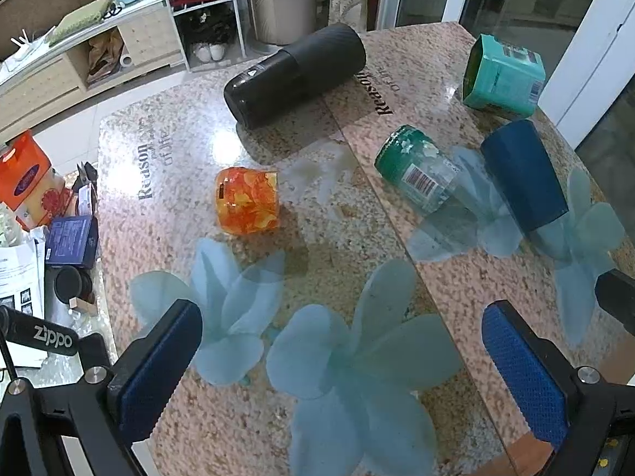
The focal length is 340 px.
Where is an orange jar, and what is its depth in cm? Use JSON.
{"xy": [246, 195], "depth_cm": 28.9}
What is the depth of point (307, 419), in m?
0.259
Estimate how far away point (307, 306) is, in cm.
30.9
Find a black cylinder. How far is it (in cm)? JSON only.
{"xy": [313, 64], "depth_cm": 37.1}
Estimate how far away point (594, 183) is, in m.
0.403
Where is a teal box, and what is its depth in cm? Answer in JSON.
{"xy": [504, 75], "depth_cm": 36.6}
